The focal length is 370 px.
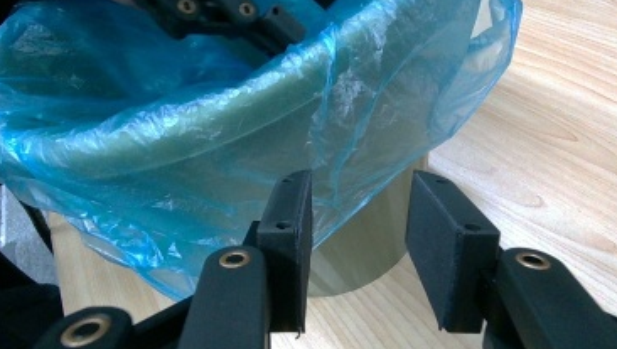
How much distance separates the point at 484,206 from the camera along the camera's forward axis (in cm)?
26.2

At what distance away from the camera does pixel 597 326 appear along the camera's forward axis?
0.165ft

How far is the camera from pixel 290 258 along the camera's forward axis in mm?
75

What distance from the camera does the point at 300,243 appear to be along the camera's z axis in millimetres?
80

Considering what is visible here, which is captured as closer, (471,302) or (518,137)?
(471,302)

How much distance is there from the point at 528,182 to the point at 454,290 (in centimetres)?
22.8

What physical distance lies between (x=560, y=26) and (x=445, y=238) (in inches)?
14.71

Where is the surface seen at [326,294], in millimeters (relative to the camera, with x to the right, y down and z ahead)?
(13, 84, 255)

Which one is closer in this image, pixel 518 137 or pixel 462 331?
pixel 462 331

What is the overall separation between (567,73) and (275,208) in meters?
0.337

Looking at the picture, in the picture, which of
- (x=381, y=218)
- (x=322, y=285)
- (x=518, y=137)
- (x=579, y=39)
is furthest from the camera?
(x=579, y=39)

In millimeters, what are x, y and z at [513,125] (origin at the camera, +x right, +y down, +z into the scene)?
(169, -40, 295)

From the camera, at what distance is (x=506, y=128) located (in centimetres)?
29.5

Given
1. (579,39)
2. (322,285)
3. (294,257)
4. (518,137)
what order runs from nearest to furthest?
(294,257) < (322,285) < (518,137) < (579,39)

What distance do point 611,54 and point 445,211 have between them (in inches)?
13.38

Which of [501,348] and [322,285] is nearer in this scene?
[501,348]

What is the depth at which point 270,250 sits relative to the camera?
0.075m

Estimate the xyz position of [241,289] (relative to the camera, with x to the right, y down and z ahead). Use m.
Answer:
(-0.011, 0.020, 0.062)

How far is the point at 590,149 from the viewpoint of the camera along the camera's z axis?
26.1cm

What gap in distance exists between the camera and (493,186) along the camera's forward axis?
0.883 ft

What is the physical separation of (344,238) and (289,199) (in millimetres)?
133

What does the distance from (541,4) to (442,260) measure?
408 millimetres

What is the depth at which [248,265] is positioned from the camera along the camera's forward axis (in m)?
0.068
